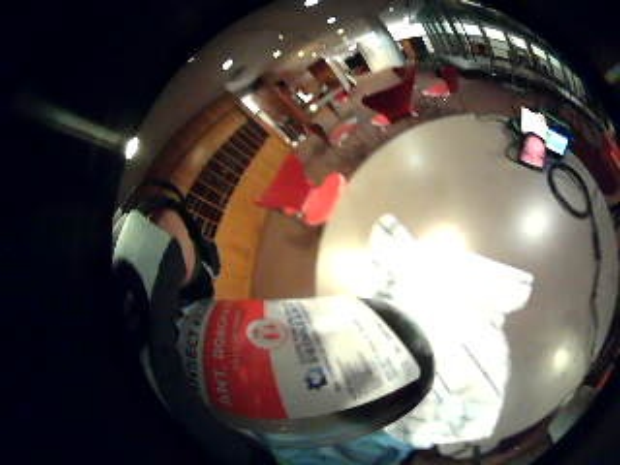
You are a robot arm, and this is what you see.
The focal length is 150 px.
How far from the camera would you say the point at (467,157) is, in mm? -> 266 millimetres.
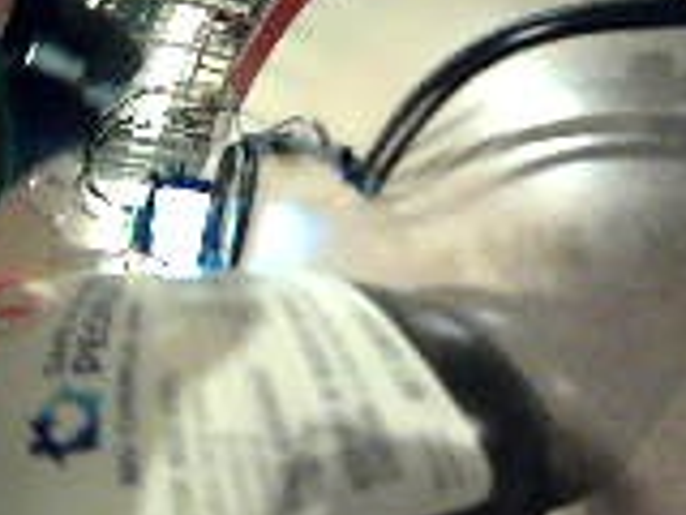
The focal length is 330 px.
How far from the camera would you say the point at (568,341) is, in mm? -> 65 millimetres.
